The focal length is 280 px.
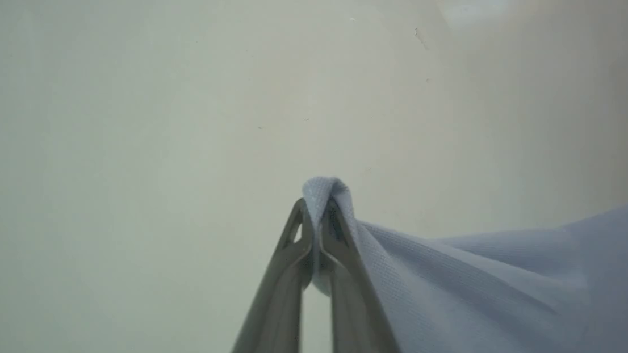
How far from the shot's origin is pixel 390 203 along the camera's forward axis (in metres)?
0.505

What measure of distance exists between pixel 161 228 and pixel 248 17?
0.367 metres

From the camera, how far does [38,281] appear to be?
14.21 inches

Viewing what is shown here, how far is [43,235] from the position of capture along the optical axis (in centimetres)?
36.4

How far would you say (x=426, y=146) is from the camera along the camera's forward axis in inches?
21.50

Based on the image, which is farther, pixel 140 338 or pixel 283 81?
pixel 283 81

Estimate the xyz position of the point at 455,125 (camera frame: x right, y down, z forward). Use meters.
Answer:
(0.293, -0.107, 0.568)

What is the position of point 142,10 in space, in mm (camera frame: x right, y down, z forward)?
(-268, -260, 427)

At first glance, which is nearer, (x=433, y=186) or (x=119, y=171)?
(x=119, y=171)

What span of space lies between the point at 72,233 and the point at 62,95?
0.191m

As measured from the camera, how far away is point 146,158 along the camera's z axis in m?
0.395

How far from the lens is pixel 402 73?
0.538m

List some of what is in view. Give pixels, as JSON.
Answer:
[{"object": "garment", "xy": [473, 286]}]

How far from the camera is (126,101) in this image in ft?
1.314

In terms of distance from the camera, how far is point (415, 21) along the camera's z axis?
0.557 meters

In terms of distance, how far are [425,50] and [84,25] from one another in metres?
0.591

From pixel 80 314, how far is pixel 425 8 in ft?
2.557
